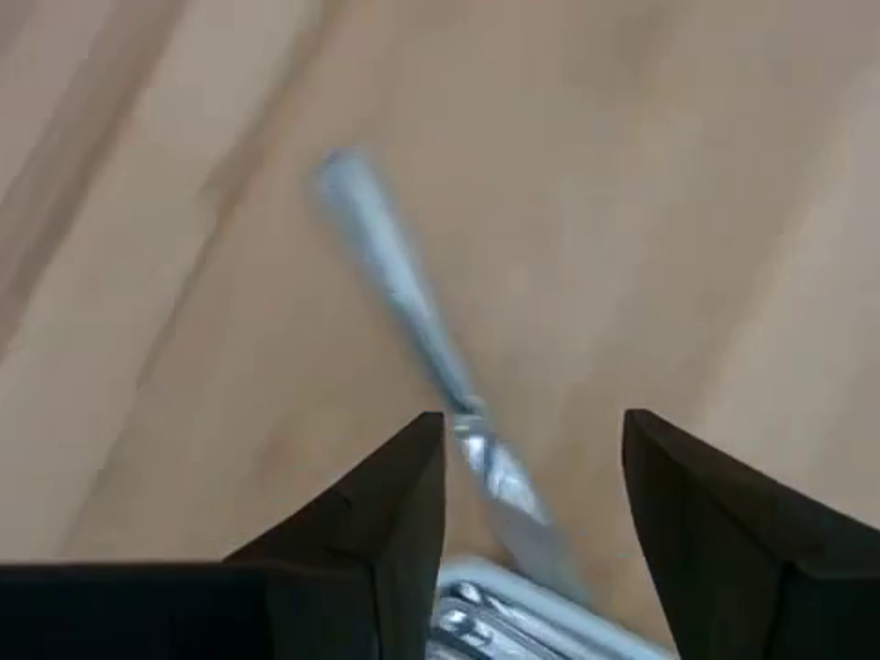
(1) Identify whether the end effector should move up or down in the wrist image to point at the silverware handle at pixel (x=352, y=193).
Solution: Up
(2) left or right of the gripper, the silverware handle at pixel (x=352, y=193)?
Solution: Left
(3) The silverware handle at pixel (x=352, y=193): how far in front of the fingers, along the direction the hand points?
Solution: Approx. 125mm
